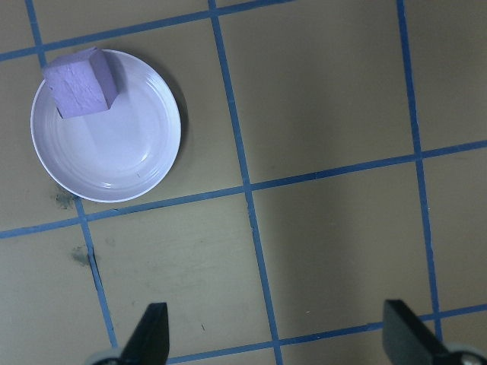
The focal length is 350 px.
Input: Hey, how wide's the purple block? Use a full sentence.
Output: Measured across, the purple block comes to 0.076m.
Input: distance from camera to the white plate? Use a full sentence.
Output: From where the picture was taken, the white plate is about 0.490m away.
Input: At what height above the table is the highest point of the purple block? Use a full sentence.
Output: Measured up from the table, the highest point of the purple block is at 0.080m.
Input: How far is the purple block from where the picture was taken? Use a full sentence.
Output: Measured from the camera, the purple block is 0.410m away.
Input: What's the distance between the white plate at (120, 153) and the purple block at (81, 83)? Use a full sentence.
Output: The purple block at (81, 83) lies at a distance from the white plate at (120, 153) of about 0.111m.
